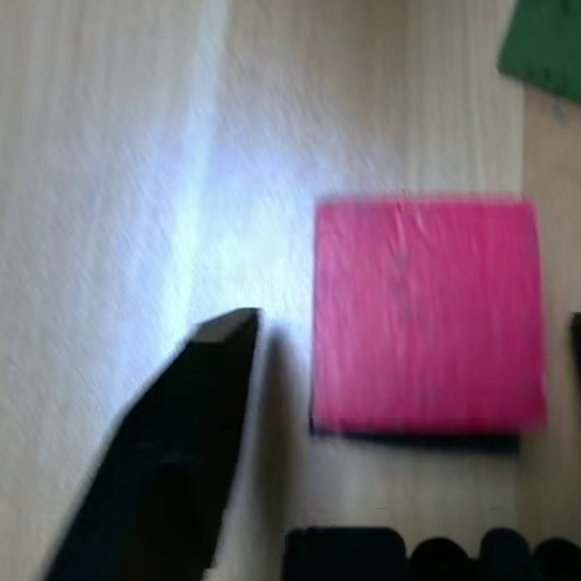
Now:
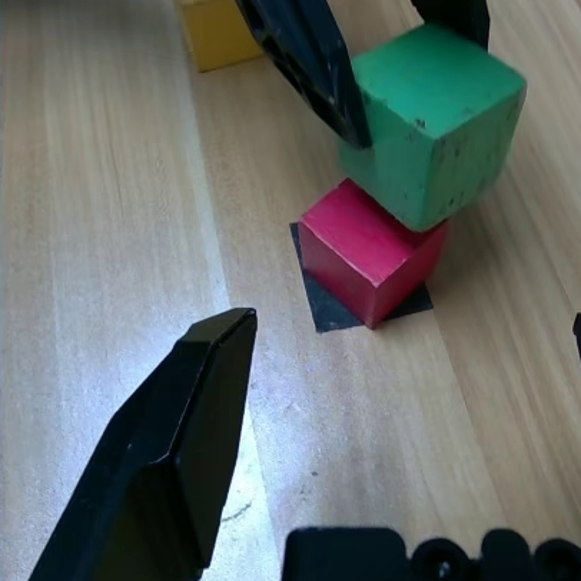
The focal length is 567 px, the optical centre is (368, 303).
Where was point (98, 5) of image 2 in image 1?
out of view
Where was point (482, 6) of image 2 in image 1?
out of view
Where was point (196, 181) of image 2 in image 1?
[189, 78]
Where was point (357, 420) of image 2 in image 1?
out of view
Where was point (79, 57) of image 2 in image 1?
out of view
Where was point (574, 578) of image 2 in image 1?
on the gripper
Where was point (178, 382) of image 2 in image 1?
on the gripper
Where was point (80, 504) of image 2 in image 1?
on the gripper
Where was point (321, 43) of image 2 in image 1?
out of view
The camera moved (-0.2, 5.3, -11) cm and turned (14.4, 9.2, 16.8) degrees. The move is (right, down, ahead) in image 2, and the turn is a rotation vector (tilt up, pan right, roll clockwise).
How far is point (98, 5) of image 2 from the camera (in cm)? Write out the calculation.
Same point in image 1: out of view, so can't triangulate
Depth by eye ≈ 30.2 cm
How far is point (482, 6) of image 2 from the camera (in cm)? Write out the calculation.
Same point in image 1: out of view, so can't triangulate
Depth by eye ≈ 18.0 cm
